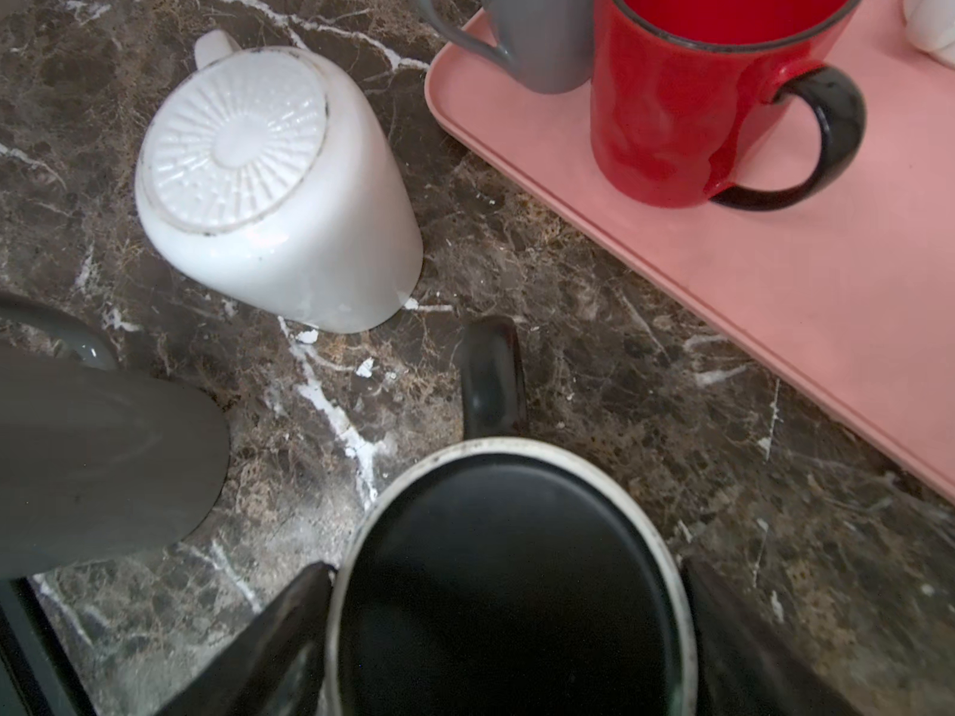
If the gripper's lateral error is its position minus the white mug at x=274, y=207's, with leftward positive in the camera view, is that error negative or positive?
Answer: Negative.
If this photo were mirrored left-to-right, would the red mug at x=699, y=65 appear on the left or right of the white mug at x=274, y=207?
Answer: Left.
